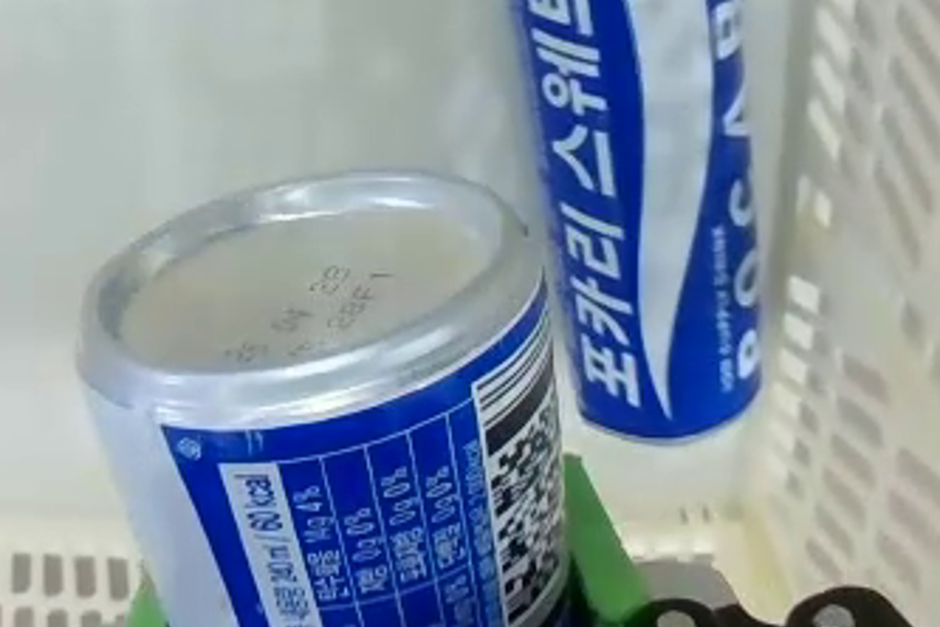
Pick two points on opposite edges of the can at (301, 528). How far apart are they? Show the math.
Actual size ≈ 4.5 cm
Edge pixels: (142, 544), (563, 504)
Size in pixels = sqrt((563 - 142)^2 + (544 - 504)^2) = 423 px
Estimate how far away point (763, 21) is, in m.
0.248
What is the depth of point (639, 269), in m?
0.227
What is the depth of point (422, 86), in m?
0.264
